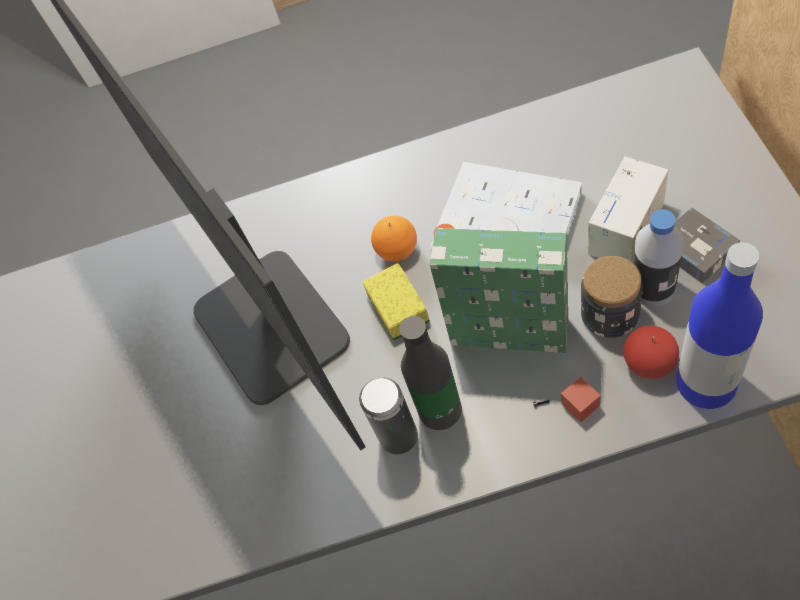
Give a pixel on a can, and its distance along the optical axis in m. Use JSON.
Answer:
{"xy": [388, 415], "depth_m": 1.054}

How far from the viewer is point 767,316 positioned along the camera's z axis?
1173 mm

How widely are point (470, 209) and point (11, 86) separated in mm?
2038

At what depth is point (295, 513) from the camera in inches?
45.18

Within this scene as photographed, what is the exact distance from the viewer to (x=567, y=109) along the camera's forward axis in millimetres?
1415

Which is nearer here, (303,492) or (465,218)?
(303,492)

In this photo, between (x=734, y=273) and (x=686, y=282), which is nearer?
(x=734, y=273)

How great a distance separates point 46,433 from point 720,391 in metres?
0.931

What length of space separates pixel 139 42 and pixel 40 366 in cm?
155.3

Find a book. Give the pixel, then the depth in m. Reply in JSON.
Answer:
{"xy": [511, 199], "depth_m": 1.309}

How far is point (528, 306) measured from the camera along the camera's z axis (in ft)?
3.622

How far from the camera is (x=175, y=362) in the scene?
4.262 ft

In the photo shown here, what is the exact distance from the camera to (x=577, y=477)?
181.8 centimetres

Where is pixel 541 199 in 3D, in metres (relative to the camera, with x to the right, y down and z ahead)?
(0.209, -0.149, 1.299)

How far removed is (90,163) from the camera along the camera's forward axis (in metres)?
2.529

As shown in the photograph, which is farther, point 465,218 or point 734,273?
point 465,218

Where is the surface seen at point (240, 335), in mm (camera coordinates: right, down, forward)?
(-234, 52, 1291)

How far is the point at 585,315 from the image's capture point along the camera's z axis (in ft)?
3.880

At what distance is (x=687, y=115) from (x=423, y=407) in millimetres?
646
